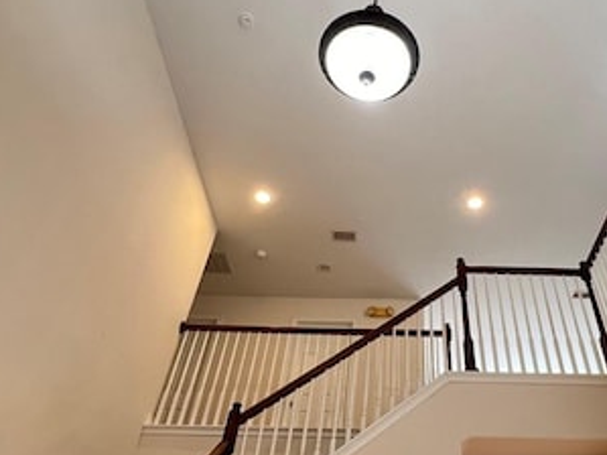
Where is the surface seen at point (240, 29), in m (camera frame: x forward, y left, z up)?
(3.95, 0.42, 1.48)

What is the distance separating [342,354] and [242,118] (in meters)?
2.21

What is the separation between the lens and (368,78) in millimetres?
2675

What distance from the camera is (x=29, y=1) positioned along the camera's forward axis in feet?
9.30

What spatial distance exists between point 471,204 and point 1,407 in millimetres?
4070

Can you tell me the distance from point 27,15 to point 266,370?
3780 mm

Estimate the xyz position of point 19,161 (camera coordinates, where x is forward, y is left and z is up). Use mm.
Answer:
(2827, 1309, 328)

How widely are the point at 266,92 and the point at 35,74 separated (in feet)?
5.99

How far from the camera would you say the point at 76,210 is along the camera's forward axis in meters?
3.30

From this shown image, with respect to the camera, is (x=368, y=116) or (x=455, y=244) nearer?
(x=368, y=116)

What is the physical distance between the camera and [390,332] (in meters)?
4.05

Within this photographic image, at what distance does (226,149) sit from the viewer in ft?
16.3

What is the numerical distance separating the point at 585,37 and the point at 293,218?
3405mm

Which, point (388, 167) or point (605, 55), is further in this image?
point (388, 167)

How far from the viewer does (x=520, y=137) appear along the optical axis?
4.36 meters

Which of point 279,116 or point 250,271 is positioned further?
point 250,271

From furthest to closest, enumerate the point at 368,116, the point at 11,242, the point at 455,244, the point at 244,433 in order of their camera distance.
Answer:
the point at 455,244 > the point at 368,116 > the point at 244,433 > the point at 11,242

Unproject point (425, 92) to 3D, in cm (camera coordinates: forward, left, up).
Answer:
(410, -103, 113)

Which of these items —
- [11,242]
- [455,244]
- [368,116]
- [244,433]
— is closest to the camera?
[11,242]

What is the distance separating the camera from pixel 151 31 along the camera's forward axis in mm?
4060

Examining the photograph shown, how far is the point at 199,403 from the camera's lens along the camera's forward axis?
4.86 meters

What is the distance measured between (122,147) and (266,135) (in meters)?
1.34

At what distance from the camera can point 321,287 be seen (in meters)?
6.83
